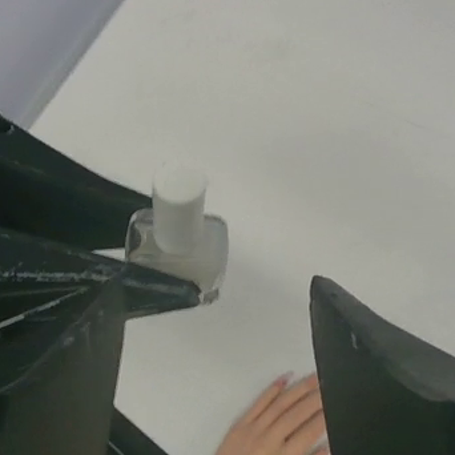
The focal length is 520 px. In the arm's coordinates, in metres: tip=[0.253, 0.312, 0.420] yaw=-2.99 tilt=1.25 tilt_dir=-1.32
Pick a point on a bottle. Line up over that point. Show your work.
Bottle: at (174, 240)
Going straight down, the gripper lands at: (338, 380)
Gap right in the picture ~ -0.016 m
Gap up in the picture ~ 0.019 m
Picture right, in the arm's axes = (cos(yaw), sin(yaw)) = (cos(-2.99), sin(-2.99)) = (-0.989, -0.151)
Picture up, in the arm's axes = (-sin(yaw), cos(yaw)) = (0.151, -0.989)
Move = gap right * picture right + gap up * picture up = -0.016 * (-0.989, -0.151) + 0.019 * (0.151, -0.989) = (0.019, -0.016) m
New position = tip + move = (0.253, 0.312) + (0.019, -0.016) = (0.272, 0.296) m
Distance to move = sqrt(0.019**2 + (-0.016)**2) = 0.025 m
Lined up before the move (within 0.02 m)? 0.025 >= 0.02, so no
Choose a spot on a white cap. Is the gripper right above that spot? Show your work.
White cap: at (177, 184)
Going straight down, the gripper lands at: (338, 380)
Gap right in the picture ~ -0.009 m
Gap up in the picture ~ 0.030 m
Picture right, in the arm's axes = (cos(yaw), sin(yaw)) = (cos(-2.99), sin(-2.99)) = (-0.989, -0.151)
Picture up, in the arm's axes = (-sin(yaw), cos(yaw)) = (0.151, -0.989)
Move = gap right * picture right + gap up * picture up = -0.009 * (-0.989, -0.151) + 0.030 * (0.151, -0.989) = (0.013, -0.028) m
New position = tip + move = (0.253, 0.312) + (0.013, -0.028) = (0.266, 0.284) m
Distance to move = sqrt(0.013**2 + (-0.028)**2) = 0.031 m
Lined up (within 0.02 m)? 0.031 >= 0.02, so no
